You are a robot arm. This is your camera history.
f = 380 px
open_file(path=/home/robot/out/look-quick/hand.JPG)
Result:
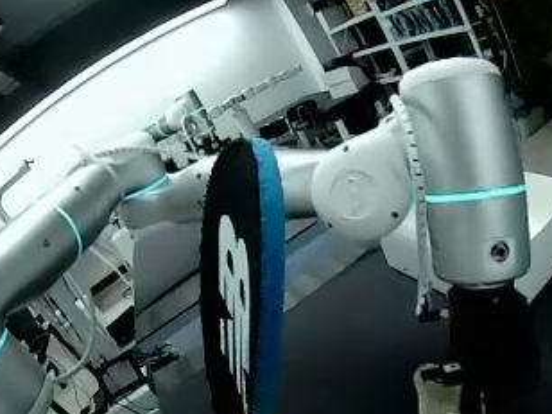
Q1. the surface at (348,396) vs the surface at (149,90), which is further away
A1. As for the surface at (348,396) and the surface at (149,90), the farther away is the surface at (149,90).

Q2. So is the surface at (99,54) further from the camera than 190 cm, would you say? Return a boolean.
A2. true

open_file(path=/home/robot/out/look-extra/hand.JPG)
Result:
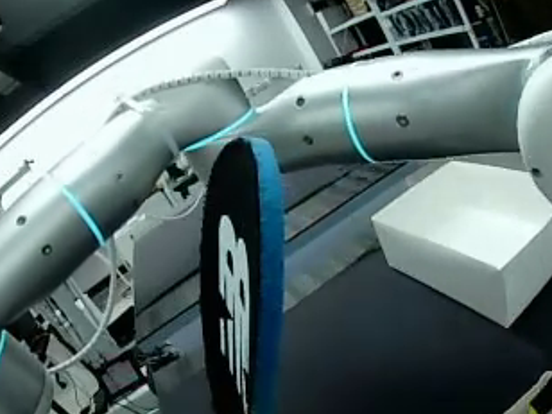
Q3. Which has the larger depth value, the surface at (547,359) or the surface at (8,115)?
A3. For the surface at (547,359) versus the surface at (8,115), the deeper object is the surface at (8,115).

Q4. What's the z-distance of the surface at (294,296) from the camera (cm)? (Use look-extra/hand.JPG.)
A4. Relative to the camera, the surface at (294,296) sits at a depth of 98 cm.

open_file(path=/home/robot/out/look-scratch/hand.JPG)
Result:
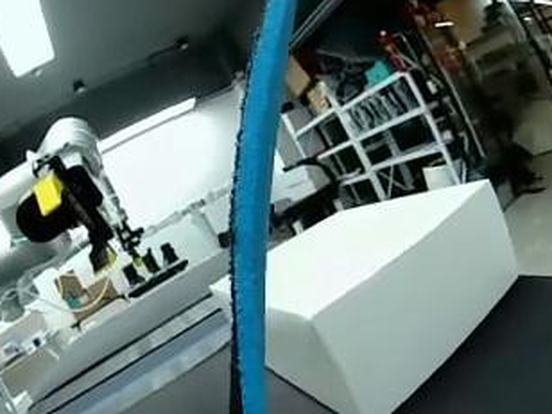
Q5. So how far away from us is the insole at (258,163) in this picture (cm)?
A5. In this image, the depth of the insole at (258,163) is roughly 8 cm.

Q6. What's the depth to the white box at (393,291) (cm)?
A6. The range from the camera to the white box at (393,291) is 33 cm.

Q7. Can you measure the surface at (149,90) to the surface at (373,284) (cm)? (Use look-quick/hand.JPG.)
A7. The direct distance between the surface at (149,90) and the surface at (373,284) works out to 434 cm.

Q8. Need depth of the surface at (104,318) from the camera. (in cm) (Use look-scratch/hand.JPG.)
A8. Looking through the camera, the surface at (104,318) is about 375 cm away.

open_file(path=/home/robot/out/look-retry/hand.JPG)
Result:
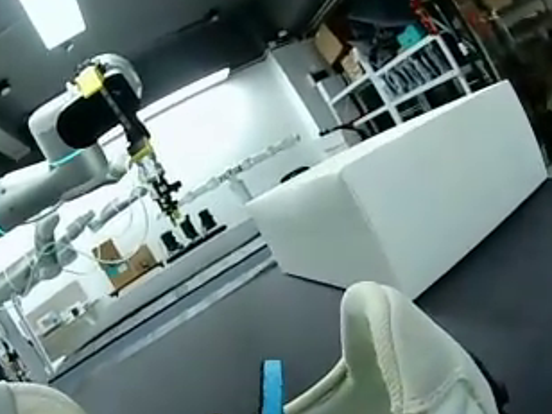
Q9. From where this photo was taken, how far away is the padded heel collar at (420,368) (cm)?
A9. The padded heel collar at (420,368) has a depth from the camera of 10 cm.

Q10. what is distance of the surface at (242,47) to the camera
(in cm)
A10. The distance from the camera to the surface at (242,47) is 505 cm.

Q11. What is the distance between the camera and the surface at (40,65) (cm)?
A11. Looking through the camera, the surface at (40,65) is about 338 cm away.

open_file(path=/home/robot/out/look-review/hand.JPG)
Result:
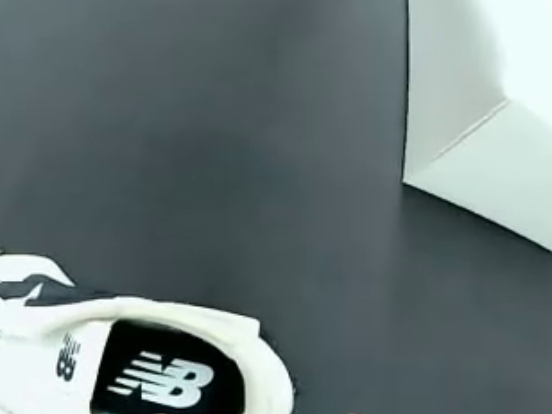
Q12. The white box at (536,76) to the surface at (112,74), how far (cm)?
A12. Straight-line distance, the white box at (536,76) to the surface at (112,74): 33 cm.

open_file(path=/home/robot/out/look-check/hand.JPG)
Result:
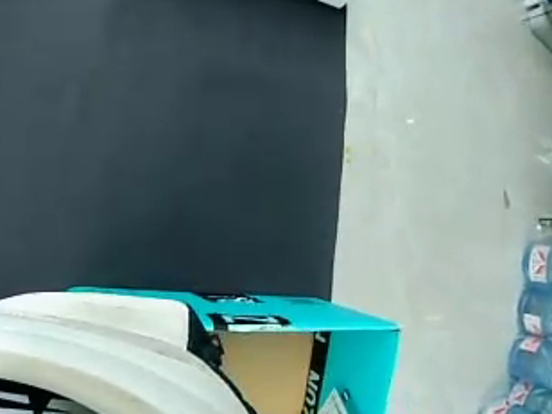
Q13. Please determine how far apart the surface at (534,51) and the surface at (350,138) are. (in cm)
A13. The vector from the surface at (534,51) to the surface at (350,138) has a length of 210 cm.

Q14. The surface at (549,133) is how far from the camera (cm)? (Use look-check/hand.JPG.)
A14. The depth of the surface at (549,133) is 214 cm.

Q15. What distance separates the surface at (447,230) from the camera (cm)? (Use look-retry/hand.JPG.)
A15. The distance from the camera to the surface at (447,230) is 35 cm.

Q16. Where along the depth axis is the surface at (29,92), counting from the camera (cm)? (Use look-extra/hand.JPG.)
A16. The estimated depth of the surface at (29,92) from the camera is 392 cm.

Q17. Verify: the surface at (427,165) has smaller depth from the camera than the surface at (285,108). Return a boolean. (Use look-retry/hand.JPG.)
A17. true

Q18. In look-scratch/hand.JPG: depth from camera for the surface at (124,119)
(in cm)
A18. The surface at (124,119) sits 464 cm from the camera.

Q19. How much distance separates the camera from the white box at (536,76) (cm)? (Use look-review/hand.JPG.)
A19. From where the picture was taken, the white box at (536,76) is about 20 cm away.

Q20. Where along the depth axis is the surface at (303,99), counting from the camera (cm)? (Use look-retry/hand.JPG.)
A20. The z-distance from the camera to the surface at (303,99) is 509 cm.

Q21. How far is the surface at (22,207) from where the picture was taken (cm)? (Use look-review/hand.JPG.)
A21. The camera is separated from the surface at (22,207) by 24 cm.

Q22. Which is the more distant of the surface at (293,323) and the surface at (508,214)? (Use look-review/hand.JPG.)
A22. Depth comparison of the surface at (293,323) and the surface at (508,214): the farther is the surface at (508,214).

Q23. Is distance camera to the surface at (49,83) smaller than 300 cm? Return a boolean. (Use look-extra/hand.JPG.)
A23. false

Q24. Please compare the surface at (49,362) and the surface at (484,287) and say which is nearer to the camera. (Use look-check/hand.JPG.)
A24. Weighing the surface at (49,362) against the surface at (484,287) for camera distance, the nearer is the surface at (49,362).

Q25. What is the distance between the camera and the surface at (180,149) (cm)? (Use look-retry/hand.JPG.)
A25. By my estimate, the surface at (180,149) is 476 cm from the camera.

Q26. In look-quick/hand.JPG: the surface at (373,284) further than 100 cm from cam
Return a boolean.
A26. false

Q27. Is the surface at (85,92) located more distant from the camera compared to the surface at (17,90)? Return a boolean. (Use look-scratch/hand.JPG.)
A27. true

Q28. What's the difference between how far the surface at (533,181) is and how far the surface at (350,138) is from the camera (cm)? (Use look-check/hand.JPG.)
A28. The extra depth of the surface at (533,181) over the surface at (350,138) is 56 cm.

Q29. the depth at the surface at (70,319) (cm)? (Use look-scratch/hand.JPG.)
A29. The surface at (70,319) appears at a camera distance of 382 cm.

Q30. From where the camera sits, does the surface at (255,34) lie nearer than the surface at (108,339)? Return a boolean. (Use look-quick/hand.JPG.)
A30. false

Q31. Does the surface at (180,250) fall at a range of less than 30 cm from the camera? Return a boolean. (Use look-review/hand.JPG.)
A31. true

